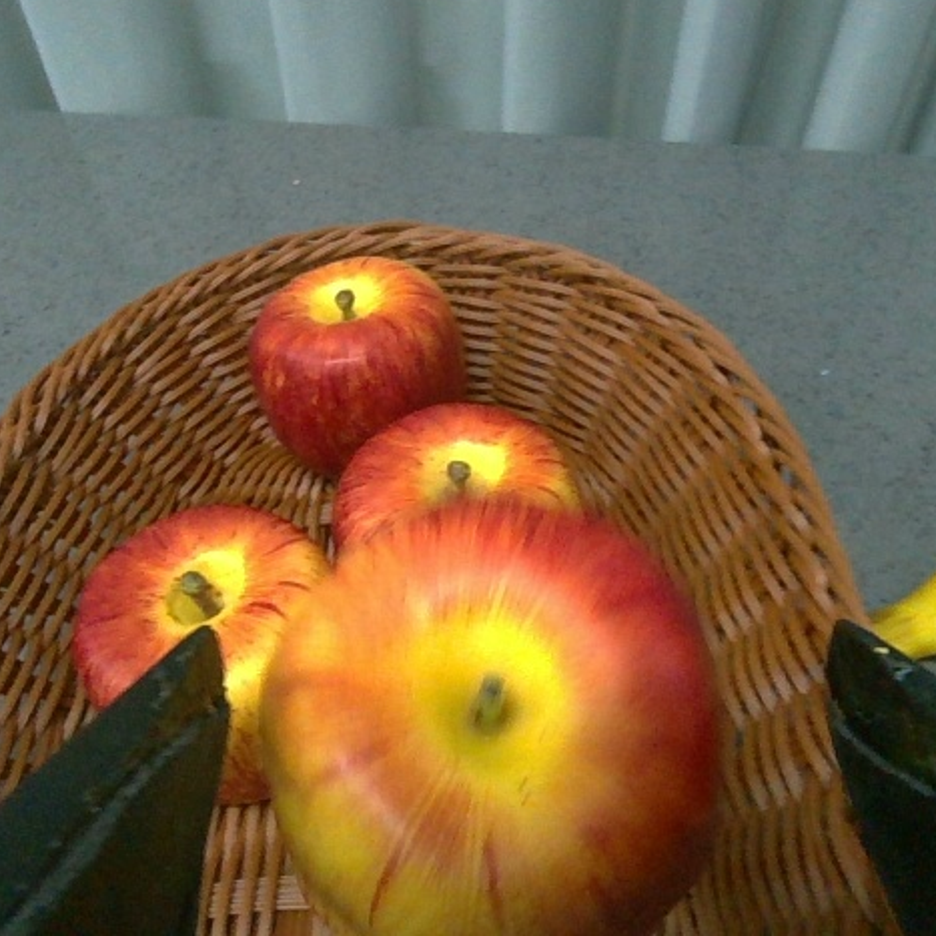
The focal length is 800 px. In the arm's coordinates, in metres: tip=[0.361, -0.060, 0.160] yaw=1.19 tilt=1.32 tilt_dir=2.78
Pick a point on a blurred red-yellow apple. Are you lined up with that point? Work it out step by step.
Blurred red-yellow apple: pixel (490, 724)
Spot straight below the gripper: (506, 635)
Offset right in the picture ≈ -0.002 m
Offset up in the picture ≈ -0.011 m
Picture right, in the arm's axes = (cos(yaw), sin(yaw)) = (cos(1.19), sin(1.19)) = (0.372, 0.928)
Picture up, in the arm's axes = (-sin(yaw), cos(yaw)) = (-0.928, 0.372)
Move = offset right · picture right + offset up · picture up = -0.002 · (0.372, 0.928) + (-0.011) · (-0.928, 0.372) = (0.009, -0.006) m
New position = tip + move = (0.361, -0.060) + (0.009, -0.006) = (0.370, -0.066) m
Length of the move = √(0.009² + (-0.006)²) = 0.011 m
Lined up (within 0.02 m)? 0.011 < 0.02, so yes
